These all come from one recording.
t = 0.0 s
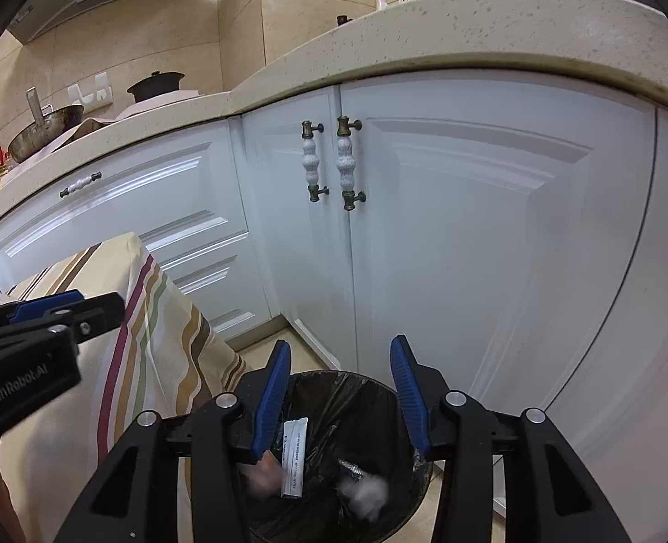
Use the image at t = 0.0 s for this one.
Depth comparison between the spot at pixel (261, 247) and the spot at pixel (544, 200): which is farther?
The spot at pixel (261, 247)
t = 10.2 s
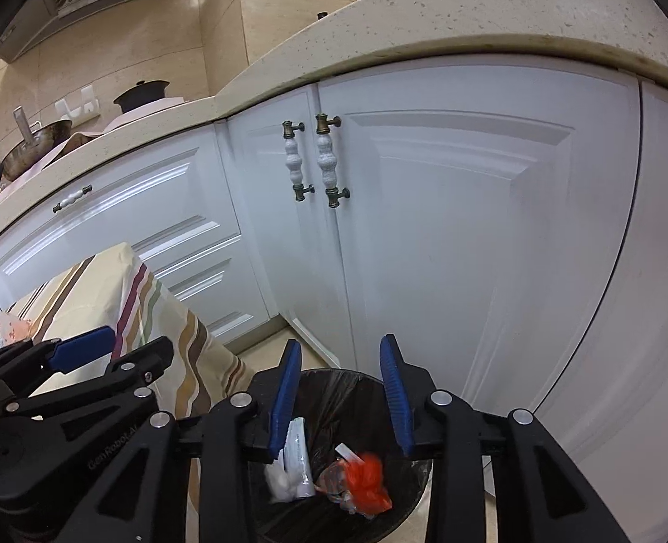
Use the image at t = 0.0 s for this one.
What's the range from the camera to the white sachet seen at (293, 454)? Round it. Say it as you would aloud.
Thirty-three centimetres
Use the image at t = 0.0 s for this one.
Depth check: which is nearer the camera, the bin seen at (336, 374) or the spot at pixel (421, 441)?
The spot at pixel (421, 441)
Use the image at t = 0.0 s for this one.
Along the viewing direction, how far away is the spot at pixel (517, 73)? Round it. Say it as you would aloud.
Thirteen centimetres
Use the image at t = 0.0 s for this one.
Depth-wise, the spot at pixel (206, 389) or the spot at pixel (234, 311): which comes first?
The spot at pixel (206, 389)
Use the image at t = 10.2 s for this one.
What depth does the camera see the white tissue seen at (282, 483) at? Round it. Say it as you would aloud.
Twenty-nine centimetres
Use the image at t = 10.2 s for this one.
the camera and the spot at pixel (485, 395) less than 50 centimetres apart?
Yes
